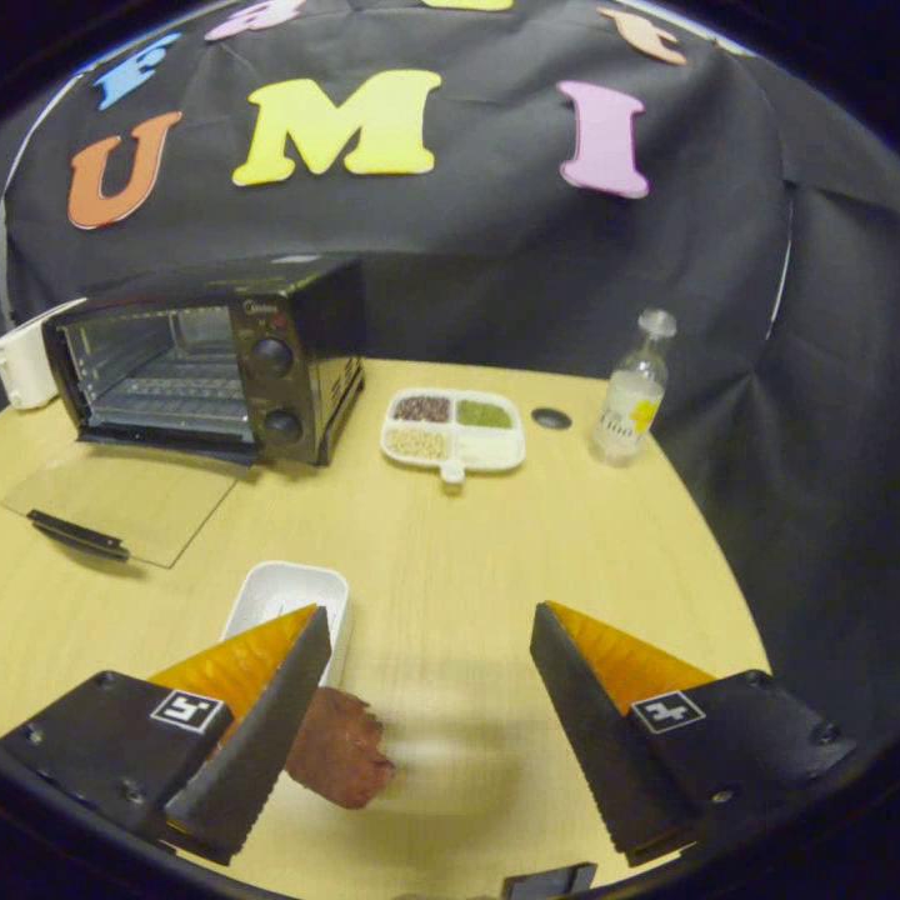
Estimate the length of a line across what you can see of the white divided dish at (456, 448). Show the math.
Actual size ~ 16.0 cm
Edges: (380, 432), (524, 440)
Size in the image = sqrt((524 - 380)**2 + (440 - 432)**2) = 144 px
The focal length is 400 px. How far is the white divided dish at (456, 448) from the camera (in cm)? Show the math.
Distance = focal length * actual size / size in the image = 400 * 16.0 / 144 = 44.4 cm
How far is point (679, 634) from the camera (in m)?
0.252
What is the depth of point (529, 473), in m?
0.420
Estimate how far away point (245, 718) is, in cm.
6.6
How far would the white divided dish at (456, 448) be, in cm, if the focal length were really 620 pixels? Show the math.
Distance = focal length * actual size / size in the image = 620 * 16.0 / 144 = 68.9 cm
